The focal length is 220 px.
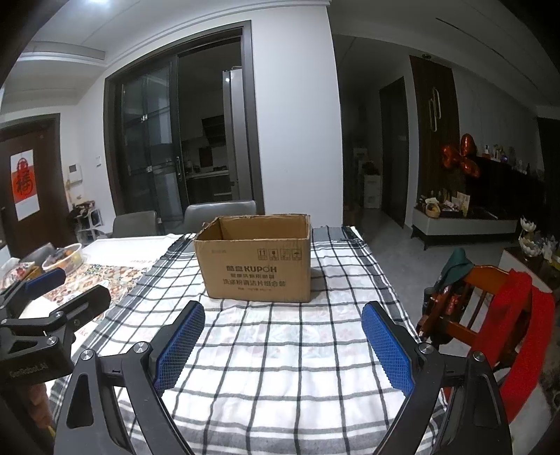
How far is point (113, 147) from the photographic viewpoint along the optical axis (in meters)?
1.499

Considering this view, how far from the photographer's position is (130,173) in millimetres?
1662

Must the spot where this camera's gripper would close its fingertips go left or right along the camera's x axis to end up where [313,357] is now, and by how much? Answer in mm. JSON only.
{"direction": "right", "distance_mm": 49}

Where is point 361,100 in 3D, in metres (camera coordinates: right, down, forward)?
(1.390, -2.501, 3.052)

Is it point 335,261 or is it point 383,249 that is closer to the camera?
point 335,261

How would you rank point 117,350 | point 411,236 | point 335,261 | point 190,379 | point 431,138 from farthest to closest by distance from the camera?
point 411,236, point 431,138, point 335,261, point 117,350, point 190,379

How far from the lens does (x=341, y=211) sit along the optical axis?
5.274ft

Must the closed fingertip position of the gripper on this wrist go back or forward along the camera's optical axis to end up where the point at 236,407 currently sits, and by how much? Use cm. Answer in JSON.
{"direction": "forward", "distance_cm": 10.4}

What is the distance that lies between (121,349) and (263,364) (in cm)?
30.1

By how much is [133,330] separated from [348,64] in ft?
12.670

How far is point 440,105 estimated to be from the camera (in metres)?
1.622

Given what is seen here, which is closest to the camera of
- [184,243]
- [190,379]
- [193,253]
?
[190,379]

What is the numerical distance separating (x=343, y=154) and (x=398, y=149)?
1740 millimetres

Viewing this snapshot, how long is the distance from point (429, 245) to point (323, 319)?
238.1 cm

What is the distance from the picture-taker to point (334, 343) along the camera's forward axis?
33.8 cm

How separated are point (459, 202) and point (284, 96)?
88.07 inches

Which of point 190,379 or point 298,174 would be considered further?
point 298,174

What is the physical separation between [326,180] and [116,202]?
202.4 centimetres

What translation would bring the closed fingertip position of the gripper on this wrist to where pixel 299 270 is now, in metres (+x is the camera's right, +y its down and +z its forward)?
(0.030, 0.020, 0.281)

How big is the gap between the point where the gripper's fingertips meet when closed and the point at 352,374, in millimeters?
245

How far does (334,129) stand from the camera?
135.2cm

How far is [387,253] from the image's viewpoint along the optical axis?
2071 mm

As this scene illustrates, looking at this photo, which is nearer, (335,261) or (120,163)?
(335,261)

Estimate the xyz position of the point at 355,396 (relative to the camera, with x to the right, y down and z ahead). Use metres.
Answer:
(0.103, 0.221, 0.237)

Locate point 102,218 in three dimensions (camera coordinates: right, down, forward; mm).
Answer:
(-1980, -244, 1737)

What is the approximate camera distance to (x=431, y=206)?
75.96 inches

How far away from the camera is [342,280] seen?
51.0 cm
